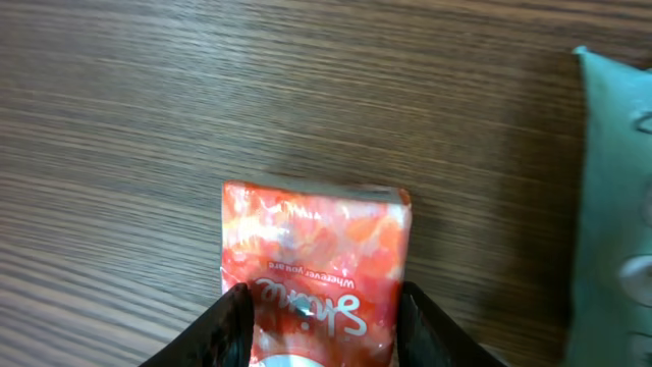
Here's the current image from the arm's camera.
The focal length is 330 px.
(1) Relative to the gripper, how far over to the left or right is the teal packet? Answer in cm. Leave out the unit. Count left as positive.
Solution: -7.3
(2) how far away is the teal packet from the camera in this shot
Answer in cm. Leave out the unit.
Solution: 8.3
